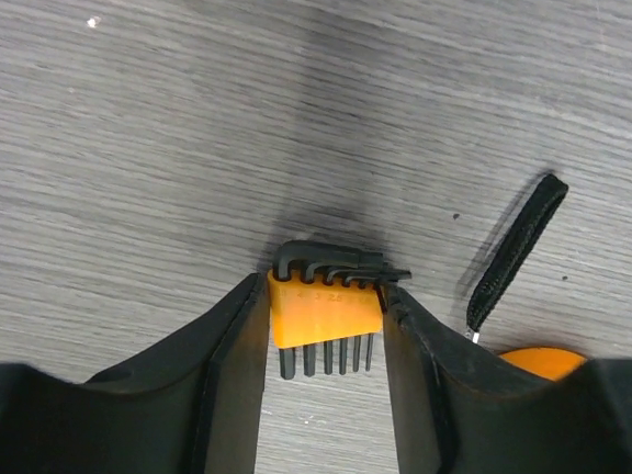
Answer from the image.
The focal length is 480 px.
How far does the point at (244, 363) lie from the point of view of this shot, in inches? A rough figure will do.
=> 3 in or so.
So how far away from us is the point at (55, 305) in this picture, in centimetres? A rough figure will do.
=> 16 cm or so.
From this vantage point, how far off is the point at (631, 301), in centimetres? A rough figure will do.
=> 15 cm from the camera.
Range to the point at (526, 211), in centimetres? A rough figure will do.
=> 13 cm, roughly.
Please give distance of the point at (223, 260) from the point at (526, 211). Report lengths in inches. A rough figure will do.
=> roughly 4 in
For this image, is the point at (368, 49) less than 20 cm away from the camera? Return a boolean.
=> true
